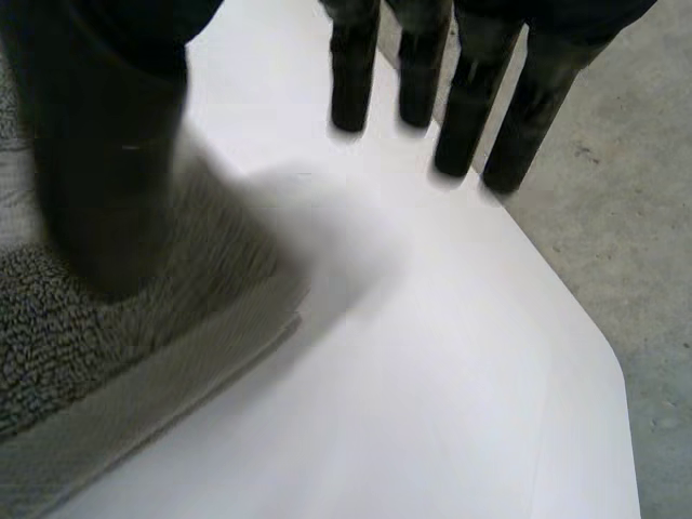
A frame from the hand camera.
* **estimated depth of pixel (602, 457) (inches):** 13.6
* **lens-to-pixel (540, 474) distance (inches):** 10.8
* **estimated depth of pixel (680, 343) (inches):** 19.4
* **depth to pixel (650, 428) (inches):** 21.3
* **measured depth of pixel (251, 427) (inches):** 6.5
